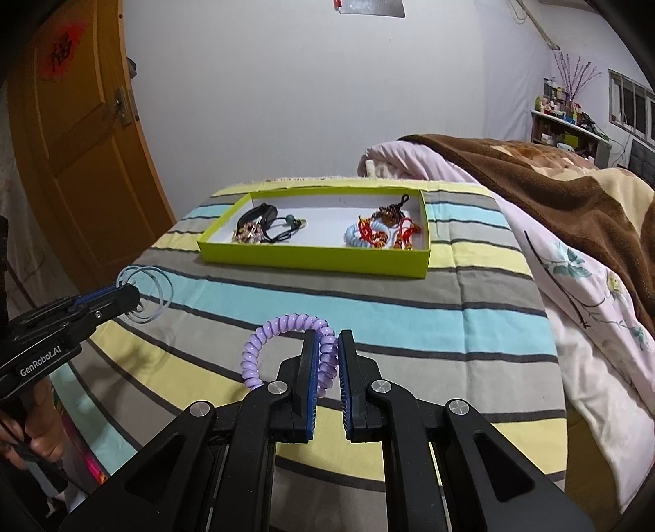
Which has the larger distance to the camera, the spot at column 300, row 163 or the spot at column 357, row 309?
spot at column 300, row 163
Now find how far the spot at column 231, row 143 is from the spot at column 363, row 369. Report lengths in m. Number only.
1.358
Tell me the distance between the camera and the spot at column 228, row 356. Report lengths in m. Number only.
0.202
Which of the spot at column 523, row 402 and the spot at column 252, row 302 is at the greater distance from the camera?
spot at column 252, row 302
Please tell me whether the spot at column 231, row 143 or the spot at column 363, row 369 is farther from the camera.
spot at column 231, row 143
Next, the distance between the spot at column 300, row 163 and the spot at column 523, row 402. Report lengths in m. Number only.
1.394
